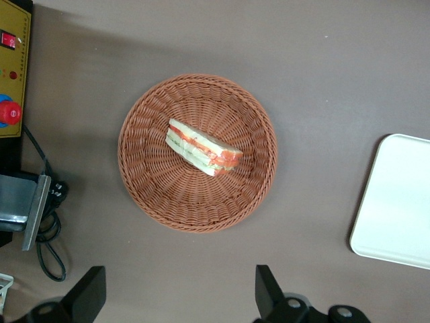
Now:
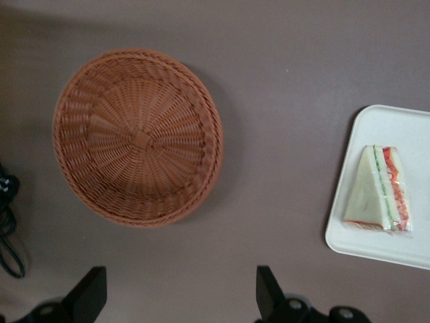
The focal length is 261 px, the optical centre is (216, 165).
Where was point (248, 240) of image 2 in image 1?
[285, 245]
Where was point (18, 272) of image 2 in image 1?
[59, 275]
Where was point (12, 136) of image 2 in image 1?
[66, 144]
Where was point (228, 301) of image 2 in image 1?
hidden
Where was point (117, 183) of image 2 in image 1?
[170, 191]
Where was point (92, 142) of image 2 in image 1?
[149, 153]
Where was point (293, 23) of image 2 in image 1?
[335, 63]
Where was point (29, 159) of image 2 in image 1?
[81, 166]
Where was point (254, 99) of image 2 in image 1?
[298, 123]
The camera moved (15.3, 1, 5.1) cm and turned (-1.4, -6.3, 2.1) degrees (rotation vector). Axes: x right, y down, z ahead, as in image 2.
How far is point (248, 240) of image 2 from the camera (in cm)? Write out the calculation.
Match in image 1: (285, 245)
Lens distortion: small
Without the rotation = (285, 245) rotated by (1.4, 6.3, -2.1) degrees = (319, 238)
Disparity in x = 319 - 248 = 71 px
Pixels from centre = 319 - 216 = 103 px
Depth = (focal length · move right - pixels from centre · move ahead) / disparity = (261 · 15.3 - 103 · 5.1) / 71 = (3993.3 - 525.3) / 71 = 3468 / 71 = 48.8 cm
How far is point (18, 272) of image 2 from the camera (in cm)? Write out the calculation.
Match in image 1: (59, 275)
Lens distortion: small
Without the rotation = (59, 275) rotated by (1.4, 6.3, -2.1) degrees = (101, 266)
Disparity in x = 101 - 18 = 83 px
Pixels from centre = 101 - 216 = -115 px
Depth = (focal length · move right - pixels from centre · move ahead) / disparity = (261 · 15.3 - (-115) · 5.1) / 83 = (3993.3 - (-586.5)) / 83 = 4579.8 / 83 = 55.2 cm
